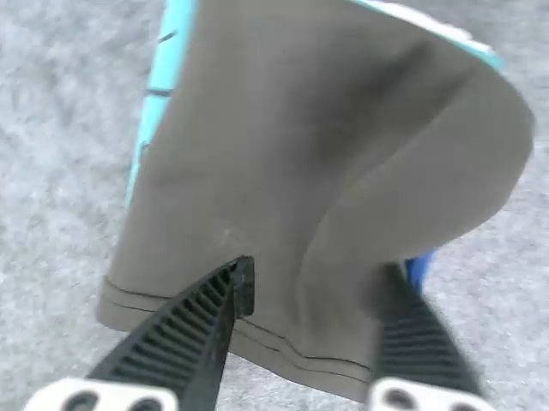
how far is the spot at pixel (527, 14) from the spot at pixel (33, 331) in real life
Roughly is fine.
360mm

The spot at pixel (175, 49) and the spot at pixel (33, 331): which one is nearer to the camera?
the spot at pixel (175, 49)

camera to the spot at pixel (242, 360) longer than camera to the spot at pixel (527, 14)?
yes

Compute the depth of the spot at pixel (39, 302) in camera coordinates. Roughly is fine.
243mm

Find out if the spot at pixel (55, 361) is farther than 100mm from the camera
yes

